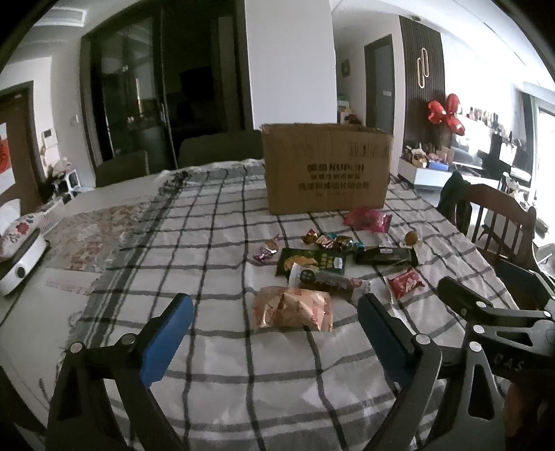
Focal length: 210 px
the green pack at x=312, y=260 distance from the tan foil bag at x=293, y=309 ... 9.8cm
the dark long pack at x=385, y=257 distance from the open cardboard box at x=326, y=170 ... 17.1cm
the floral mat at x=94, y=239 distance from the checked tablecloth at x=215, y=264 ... 35.6cm
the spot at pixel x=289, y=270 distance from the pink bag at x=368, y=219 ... 17.2cm
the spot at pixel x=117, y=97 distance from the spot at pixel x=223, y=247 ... 196.6cm
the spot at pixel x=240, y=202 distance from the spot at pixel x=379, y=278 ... 31.5cm
